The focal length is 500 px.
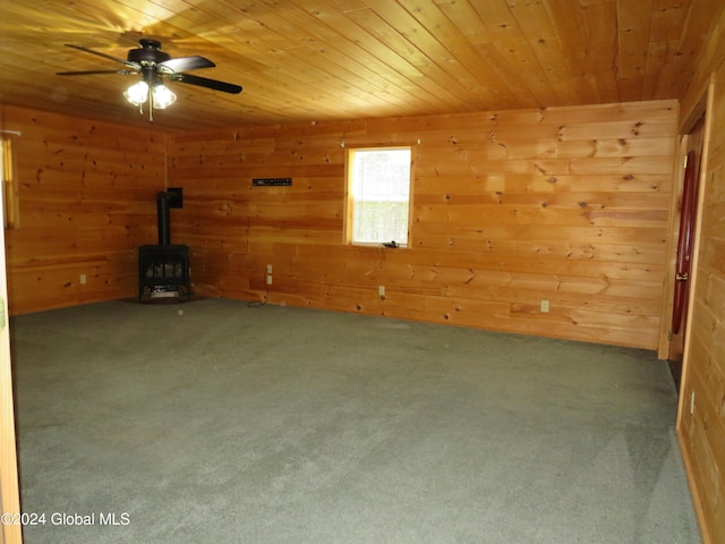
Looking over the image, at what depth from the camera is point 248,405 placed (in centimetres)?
310

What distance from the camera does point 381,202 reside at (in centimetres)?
592

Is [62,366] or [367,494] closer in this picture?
[367,494]

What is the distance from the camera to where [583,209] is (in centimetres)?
484

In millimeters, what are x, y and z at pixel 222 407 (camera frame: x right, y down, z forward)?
(-858, 830, 3053)

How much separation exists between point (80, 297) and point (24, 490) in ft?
15.5

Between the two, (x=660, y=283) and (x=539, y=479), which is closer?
(x=539, y=479)

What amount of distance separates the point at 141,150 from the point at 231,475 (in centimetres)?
581

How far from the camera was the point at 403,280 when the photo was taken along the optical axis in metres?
5.74

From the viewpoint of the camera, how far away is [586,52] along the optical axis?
3.22 metres

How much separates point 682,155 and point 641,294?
1281mm

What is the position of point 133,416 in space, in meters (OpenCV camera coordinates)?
(-1.33, 0.84, 2.88)

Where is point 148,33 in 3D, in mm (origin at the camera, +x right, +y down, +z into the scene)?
(-1307, -1460, 3049)

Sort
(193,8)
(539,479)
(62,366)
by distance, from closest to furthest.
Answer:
(539,479)
(193,8)
(62,366)

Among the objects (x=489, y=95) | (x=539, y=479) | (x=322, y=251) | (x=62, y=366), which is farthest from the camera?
(x=322, y=251)

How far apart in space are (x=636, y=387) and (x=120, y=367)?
382cm

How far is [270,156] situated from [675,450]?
535cm

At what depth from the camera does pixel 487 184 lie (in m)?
5.23

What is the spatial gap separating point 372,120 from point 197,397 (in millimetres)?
3791

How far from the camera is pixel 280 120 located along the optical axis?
604cm

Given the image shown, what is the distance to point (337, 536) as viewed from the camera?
1854 mm

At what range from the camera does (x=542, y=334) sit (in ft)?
16.7

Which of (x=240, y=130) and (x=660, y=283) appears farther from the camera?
(x=240, y=130)
